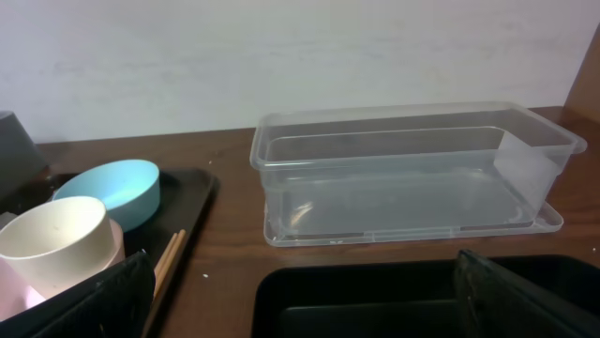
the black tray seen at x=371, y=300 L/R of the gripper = right
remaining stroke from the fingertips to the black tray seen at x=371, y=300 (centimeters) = 11.9
